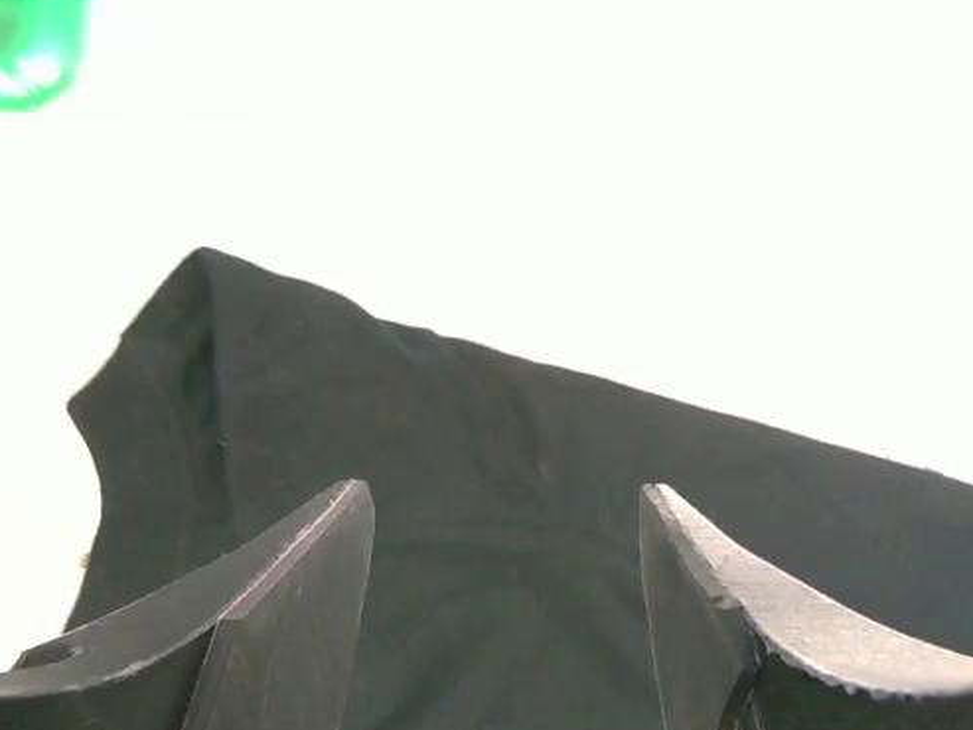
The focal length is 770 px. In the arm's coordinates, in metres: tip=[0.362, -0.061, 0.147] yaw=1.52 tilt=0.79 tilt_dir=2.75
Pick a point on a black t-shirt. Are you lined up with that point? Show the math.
Black t-shirt: pixel (504, 715)
Where the gripper would land, going straight down: (393, 399)
Error right in the image ≈ 0.043 m
Error up in the image ≈ -0.131 m
Image right, in the arm's axes = (cos(yaw), sin(yaw)) = (cos(1.52), sin(1.52)) = (0.051, 0.999)
Image up, in the arm's axes = (-sin(yaw), cos(yaw)) = (-0.999, 0.051)
Move = error right * image right + error up * image up = 0.043 * (0.051, 0.999) + (-0.131) * (-0.999, 0.051) = (0.133, 0.036) m
Target = tip + move = (0.362, -0.061) + (0.133, 0.036) = (0.495, -0.025) m
Length of the move = sqrt(0.133^2 + 0.036^2) = 0.138 m
Lined up (within 0.02 m)? 0.138 >= 0.02, so no
